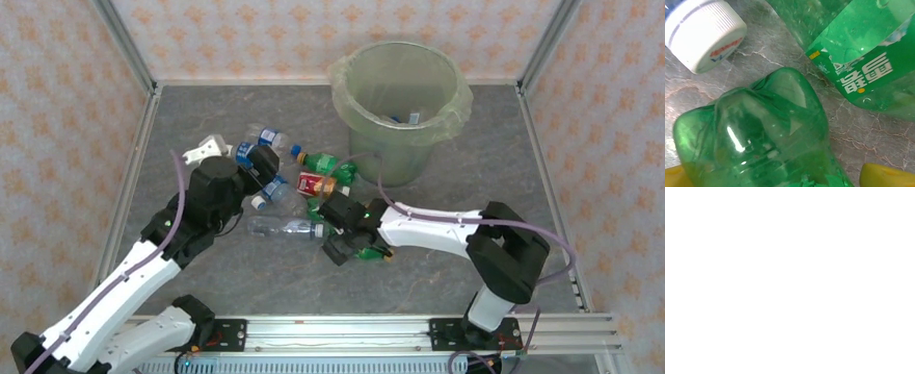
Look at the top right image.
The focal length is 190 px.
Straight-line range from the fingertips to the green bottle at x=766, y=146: 1.3 inches.
